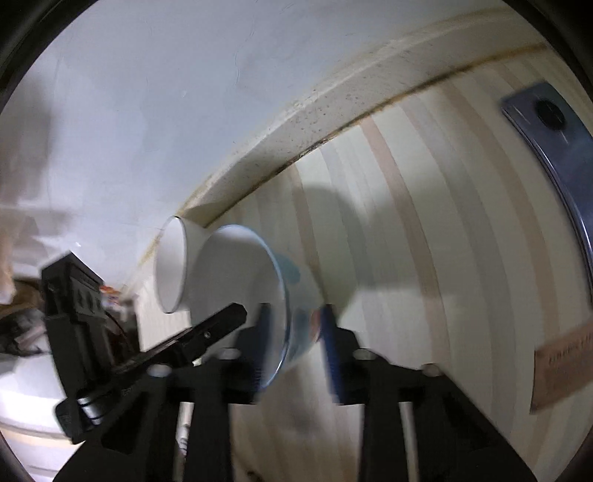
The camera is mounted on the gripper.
Is the point at (424, 231) out past 8 cm from the camera? Yes or no? yes
Please verify whether the lens is less than 20 cm from the point at (439, 188). Yes or no? yes
How much farther into the scene does the point at (365, 339) lie than the point at (472, 306)? 4.0 cm
